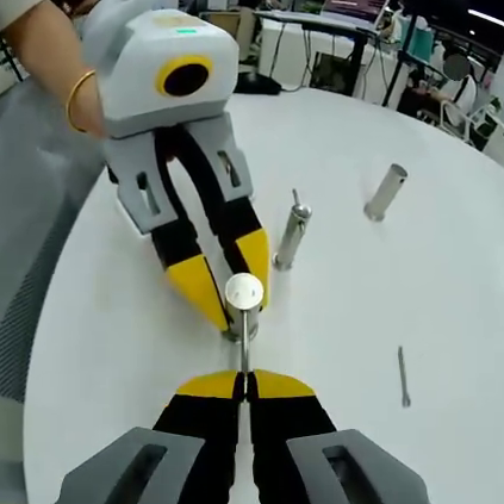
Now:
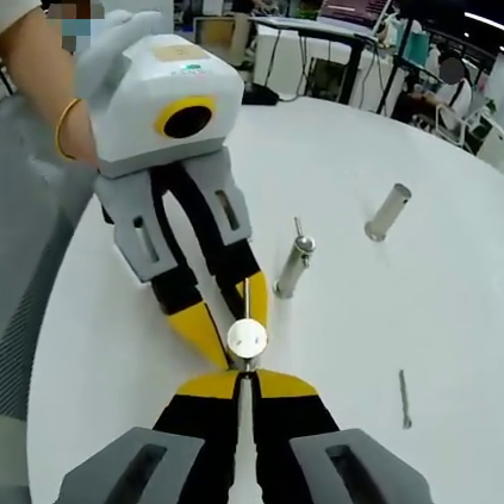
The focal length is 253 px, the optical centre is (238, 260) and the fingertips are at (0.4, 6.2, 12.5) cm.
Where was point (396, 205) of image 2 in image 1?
[393, 185]
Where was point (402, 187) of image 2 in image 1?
[397, 167]
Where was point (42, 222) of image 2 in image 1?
[47, 203]
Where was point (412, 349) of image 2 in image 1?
[411, 327]
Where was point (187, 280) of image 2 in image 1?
[187, 233]
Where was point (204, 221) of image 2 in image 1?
[206, 178]
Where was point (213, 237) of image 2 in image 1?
[215, 193]
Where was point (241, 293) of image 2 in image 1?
[241, 251]
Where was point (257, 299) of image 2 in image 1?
[258, 260]
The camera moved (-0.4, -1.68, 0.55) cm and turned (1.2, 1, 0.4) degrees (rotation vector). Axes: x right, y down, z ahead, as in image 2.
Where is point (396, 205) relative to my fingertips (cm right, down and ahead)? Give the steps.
Match in image 1: (393, 185)
Lens distortion: too large to triangulate
Estimated depth ≈ 19.6 cm
Right of the camera ≈ 14.5 cm
Down from the camera ≈ -5.0 cm
Offset = (right, down, depth) − fingertips = (14.5, -5.0, 19.6) − (0.4, 6.2, 12.5) = (14.1, -11.2, 7.1) cm
Is that point where the fingertips would close? no
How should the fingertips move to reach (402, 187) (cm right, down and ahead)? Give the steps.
Match in image 1: (397, 167)
Lens distortion: too large to triangulate
Estimated depth ≈ 19.0 cm
Right of the camera ≈ 15.0 cm
Down from the camera ≈ -6.7 cm
Offset = (right, down, depth) − fingertips = (15.0, -6.7, 19.0) − (0.4, 6.2, 12.5) = (14.6, -12.9, 6.5) cm
Is that point where the fingertips would close? no
